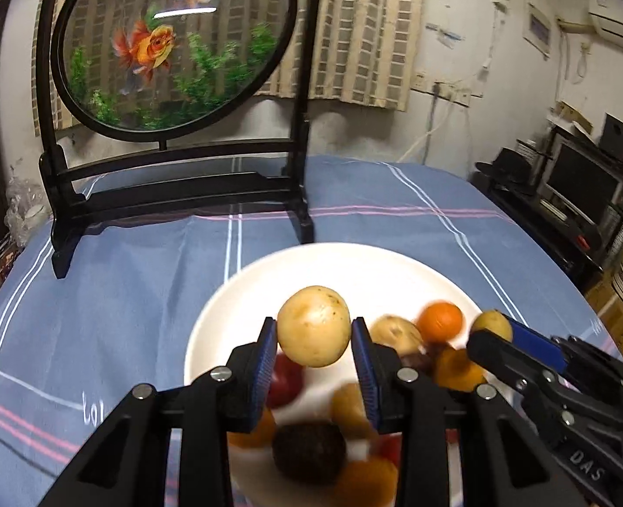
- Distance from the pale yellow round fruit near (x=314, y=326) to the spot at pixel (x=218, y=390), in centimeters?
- 5.0 cm.
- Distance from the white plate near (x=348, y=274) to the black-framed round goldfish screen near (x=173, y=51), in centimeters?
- 31.5 cm.
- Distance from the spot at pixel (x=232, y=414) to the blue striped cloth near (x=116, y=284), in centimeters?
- 25.2 cm.
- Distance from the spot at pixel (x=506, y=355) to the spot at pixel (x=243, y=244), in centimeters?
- 29.0 cm.
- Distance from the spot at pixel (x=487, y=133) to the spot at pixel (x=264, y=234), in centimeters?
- 130.7 cm.
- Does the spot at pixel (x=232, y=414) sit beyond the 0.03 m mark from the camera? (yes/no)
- Yes.
